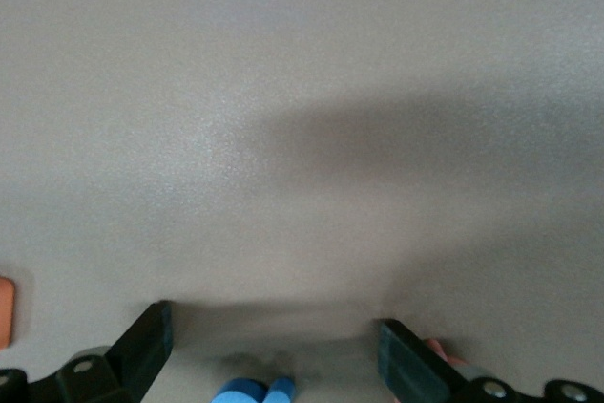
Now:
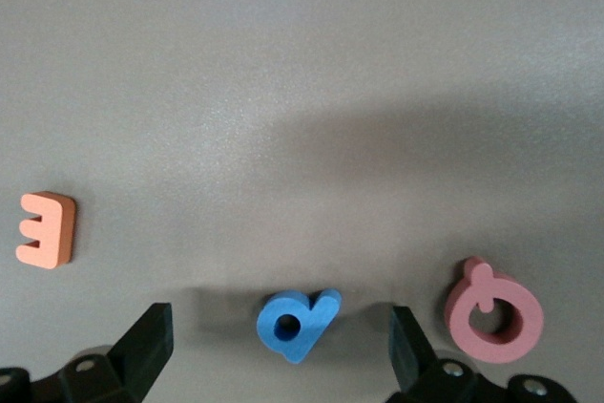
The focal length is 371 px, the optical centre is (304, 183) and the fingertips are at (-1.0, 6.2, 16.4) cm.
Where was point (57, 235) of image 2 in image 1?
out of view
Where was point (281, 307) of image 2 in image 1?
[229, 400]
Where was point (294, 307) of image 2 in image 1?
[243, 401]
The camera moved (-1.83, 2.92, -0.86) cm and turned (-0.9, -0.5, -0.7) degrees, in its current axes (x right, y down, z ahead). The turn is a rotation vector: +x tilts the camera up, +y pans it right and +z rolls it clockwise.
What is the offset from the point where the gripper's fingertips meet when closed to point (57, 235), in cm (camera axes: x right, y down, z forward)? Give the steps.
Same point in image 1: out of view, so can't triangulate
Depth by eye ≈ 15.7 cm
Right of the camera = (x - centre x) · depth / focal length = (57 - 304) · 15.7 / 371 = -10.5 cm
Down from the camera = (y - centre y) · depth / focal length = (235 - 183) · 15.7 / 371 = 2.2 cm
From the fingertips = (right, down, depth) - fingertips = (-10.5, 2.2, 15.7) - (-1.0, 6.2, 16.4) = (-9.5, -4.0, -0.7) cm
Would the fingertips close on that exact spot? no
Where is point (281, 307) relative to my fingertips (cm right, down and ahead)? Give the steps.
Same point in image 1: (229, 400)
Lens distortion: small
Without the rotation = (229, 400) rotated by (0.9, 0.5, 0.7) degrees = (230, 391)
Disparity in y = 391 - 307 = 84 px
Pixels from centre = 391 - 183 = 208 px
Depth = (focal length · move down - pixels from centre · move ahead) / disparity = (371 · 2.92 - 208 · (-0.86)) / 84 = (1083.32 - (-178.88)) / 84 = 1262.2 / 84 = 15.0 cm
Right of the camera = (x - centre x) · depth / focal length = (281 - 304) · 15.0 / 371 = -0.9 cm
Down from the camera = (y - centre y) · depth / focal length = (307 - 183) · 15.0 / 371 = 5.0 cm
From the fingertips = (right, down, depth) - fingertips = (-0.9, 5.0, 15.0) - (-1.0, 6.2, 16.4) = (0.1, -1.2, -1.4) cm
Would the fingertips close on that exact spot? maybe
